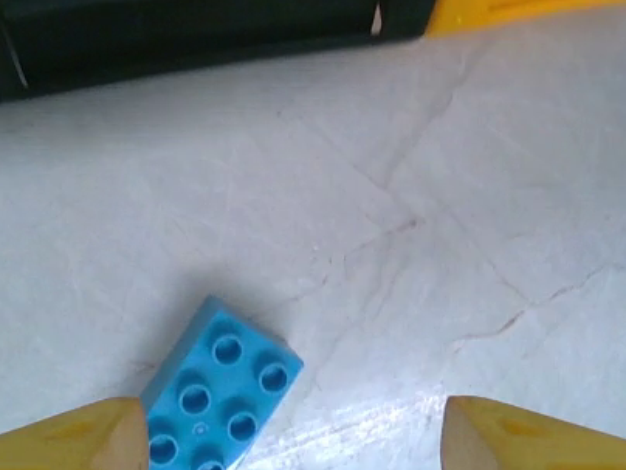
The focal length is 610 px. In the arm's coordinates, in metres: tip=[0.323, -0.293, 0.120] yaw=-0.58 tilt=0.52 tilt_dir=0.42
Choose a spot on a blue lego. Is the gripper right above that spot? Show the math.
Blue lego: pixel (214, 416)
Spot straight below the gripper: (204, 319)
Error right in the picture ≈ 0.003 m
Error up in the picture ≈ -0.028 m
Picture right, in the arm's axes = (cos(yaw), sin(yaw)) = (cos(-0.58), sin(-0.58)) = (0.836, -0.548)
Picture up, in the arm's axes = (-sin(yaw), cos(yaw)) = (0.548, 0.836)
Move = error right · picture right + error up · picture up = 0.003 · (0.836, -0.548) + (-0.028) · (0.548, 0.836) = (-0.013, -0.025) m
Target = tip + move = (0.323, -0.293) + (-0.013, -0.025) = (0.310, -0.318) m
Length of the move = √((-0.013)² + (-0.025)²) = 0.028 m
Lined up (within 0.02 m)? 0.028 ≥ 0.02, so no
